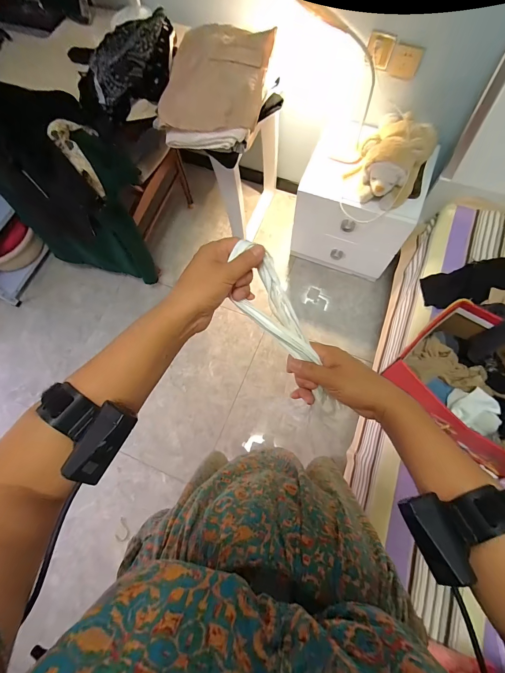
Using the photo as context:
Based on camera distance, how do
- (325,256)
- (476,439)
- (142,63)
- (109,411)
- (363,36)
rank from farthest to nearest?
(325,256) > (363,36) > (142,63) > (476,439) > (109,411)

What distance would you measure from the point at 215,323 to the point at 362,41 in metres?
1.170

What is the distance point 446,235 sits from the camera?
1.082 m

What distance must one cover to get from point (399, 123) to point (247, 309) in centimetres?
112.5

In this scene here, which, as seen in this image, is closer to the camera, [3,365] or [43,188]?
[43,188]

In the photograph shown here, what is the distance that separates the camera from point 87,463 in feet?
0.856

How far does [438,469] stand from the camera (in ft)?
0.988

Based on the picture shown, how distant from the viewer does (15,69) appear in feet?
3.893

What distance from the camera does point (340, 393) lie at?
352mm

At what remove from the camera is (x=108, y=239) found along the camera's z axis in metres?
1.155

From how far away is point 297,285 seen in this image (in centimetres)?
154.2

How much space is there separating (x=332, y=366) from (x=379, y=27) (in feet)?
4.053

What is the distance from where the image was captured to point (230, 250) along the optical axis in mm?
354

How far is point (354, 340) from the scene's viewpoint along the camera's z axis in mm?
1434

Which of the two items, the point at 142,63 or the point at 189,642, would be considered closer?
the point at 189,642

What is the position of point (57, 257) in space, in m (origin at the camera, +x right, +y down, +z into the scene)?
(-0.981, -0.397, 1.522)

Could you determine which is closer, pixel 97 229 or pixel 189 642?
pixel 189 642

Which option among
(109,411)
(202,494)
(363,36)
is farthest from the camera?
(363,36)

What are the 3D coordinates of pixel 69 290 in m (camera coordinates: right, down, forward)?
(-0.976, -0.244, 1.620)

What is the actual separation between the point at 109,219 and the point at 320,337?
3.311 ft

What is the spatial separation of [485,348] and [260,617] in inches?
33.99

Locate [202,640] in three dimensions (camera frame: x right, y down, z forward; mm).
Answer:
(-33, 203, 203)

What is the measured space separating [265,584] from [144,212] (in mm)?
1356
